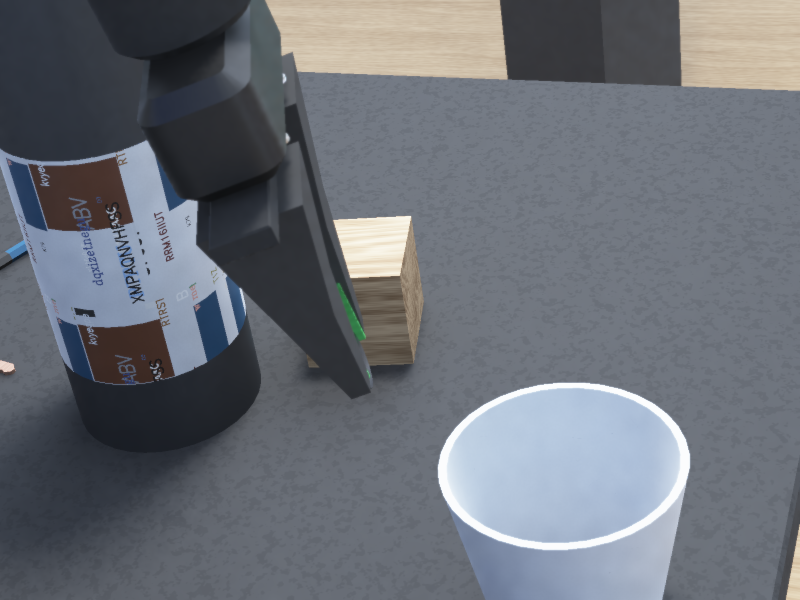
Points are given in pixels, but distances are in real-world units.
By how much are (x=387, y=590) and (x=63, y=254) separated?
0.641ft

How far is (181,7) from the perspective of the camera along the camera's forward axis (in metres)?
0.370

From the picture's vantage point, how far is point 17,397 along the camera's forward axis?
0.761 m

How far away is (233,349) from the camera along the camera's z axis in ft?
2.325

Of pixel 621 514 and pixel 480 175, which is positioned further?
pixel 480 175

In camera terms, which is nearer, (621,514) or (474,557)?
(474,557)

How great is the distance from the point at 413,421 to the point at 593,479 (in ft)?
0.410

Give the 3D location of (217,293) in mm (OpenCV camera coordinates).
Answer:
(-81, -3, 689)

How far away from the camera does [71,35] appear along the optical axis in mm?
594

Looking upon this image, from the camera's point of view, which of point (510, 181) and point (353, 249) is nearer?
point (353, 249)

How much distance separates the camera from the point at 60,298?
673 millimetres

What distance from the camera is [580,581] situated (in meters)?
0.532

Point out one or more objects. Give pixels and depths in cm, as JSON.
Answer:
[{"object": "cup", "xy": [567, 493], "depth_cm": 60.9}]

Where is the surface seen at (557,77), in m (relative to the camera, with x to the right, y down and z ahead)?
(0.193, -0.273, 1.903)

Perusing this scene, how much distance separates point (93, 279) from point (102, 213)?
0.034 meters

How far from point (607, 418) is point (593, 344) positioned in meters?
0.149

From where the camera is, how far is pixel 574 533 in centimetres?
61.6

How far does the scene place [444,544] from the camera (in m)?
0.638
